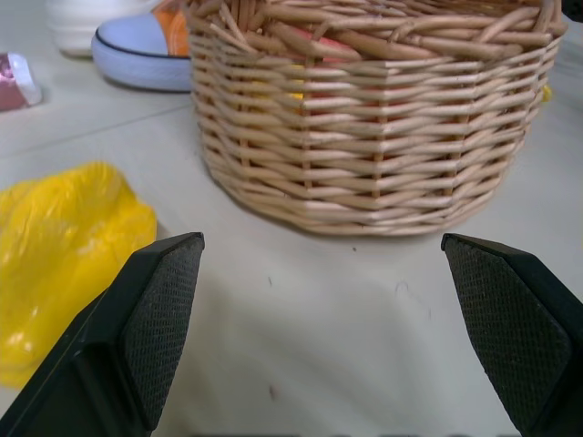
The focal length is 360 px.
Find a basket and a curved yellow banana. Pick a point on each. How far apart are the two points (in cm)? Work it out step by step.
Basket: pixel (357, 117), depth ≈ 14.0 cm
Curved yellow banana: pixel (71, 225), depth ≈ 12.0 cm
Difference across the image ≈ 10.9 cm
Depth difference = 14.0 − 12.0 = 2.0 cm
Straight-line distance = √(difference across the image² + depth difference²) = √(10.9² + 2.0²) = 11.1 cm
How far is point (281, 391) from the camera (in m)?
0.13
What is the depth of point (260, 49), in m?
0.13
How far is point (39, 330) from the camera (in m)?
0.11
